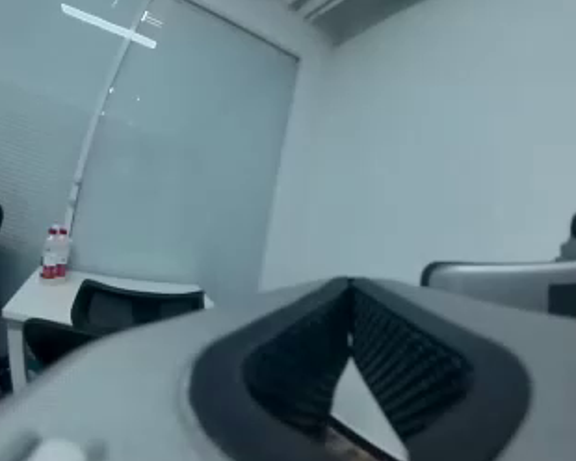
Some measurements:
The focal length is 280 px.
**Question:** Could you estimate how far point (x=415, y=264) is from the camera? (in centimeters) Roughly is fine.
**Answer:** 124 centimeters

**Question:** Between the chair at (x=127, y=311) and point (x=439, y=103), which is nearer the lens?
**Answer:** The chair at (x=127, y=311)

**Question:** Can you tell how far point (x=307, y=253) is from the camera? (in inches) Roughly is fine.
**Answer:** 75 inches

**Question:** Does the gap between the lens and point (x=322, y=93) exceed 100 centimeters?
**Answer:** Yes

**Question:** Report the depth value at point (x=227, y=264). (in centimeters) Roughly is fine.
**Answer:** 184 centimeters

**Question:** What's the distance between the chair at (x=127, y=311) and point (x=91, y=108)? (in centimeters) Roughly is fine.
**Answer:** 121 centimeters

